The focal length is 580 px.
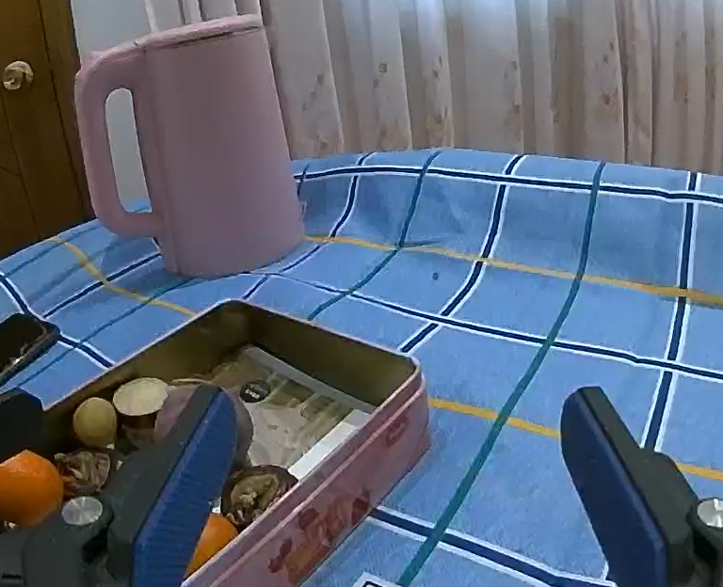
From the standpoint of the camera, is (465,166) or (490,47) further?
(490,47)

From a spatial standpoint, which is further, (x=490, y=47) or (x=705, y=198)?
(x=490, y=47)

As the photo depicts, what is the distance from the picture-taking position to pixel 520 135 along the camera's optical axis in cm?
129.9

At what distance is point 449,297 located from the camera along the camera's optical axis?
40.9 centimetres

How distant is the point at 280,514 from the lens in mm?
203

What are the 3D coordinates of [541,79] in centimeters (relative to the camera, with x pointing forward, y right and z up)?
(127.7, 43.3, 51.3)

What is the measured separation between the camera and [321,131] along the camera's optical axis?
112.1 cm

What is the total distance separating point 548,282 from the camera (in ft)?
1.32

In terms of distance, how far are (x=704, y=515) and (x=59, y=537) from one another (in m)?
0.10

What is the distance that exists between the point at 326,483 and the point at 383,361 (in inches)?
3.25

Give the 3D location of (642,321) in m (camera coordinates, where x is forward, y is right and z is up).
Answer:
(0.343, 0.181, -0.021)

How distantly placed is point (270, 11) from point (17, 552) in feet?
3.62

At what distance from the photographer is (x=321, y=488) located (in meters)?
0.22

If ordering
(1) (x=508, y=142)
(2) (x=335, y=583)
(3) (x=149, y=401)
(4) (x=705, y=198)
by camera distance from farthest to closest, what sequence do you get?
(1) (x=508, y=142), (4) (x=705, y=198), (3) (x=149, y=401), (2) (x=335, y=583)

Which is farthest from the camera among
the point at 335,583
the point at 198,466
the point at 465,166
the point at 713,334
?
the point at 465,166

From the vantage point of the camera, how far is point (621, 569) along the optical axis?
0.08 metres

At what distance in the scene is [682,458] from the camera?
9.44 inches

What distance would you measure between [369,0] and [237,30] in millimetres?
726

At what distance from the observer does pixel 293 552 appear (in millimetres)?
211

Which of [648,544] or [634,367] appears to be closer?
[648,544]

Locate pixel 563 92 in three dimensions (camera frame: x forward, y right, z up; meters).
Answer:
(1.335, 0.510, 0.504)

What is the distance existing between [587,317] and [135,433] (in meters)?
0.28

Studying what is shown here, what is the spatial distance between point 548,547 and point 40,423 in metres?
0.20
